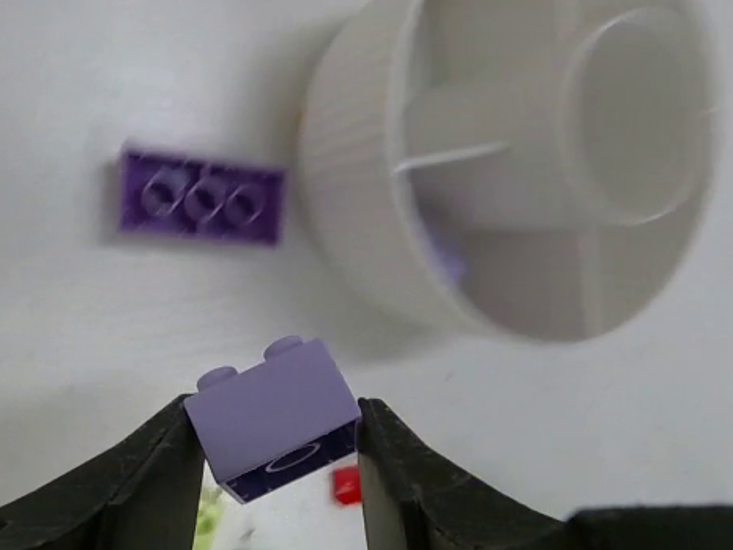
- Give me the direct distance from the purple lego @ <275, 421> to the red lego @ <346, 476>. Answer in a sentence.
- The red lego @ <346, 476> lies at a distance from the purple lego @ <275, 421> of about 0.17 meters.
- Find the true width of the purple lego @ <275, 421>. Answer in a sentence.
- A gripper closing on the purple lego @ <275, 421> needs an opening of about 0.03 meters.
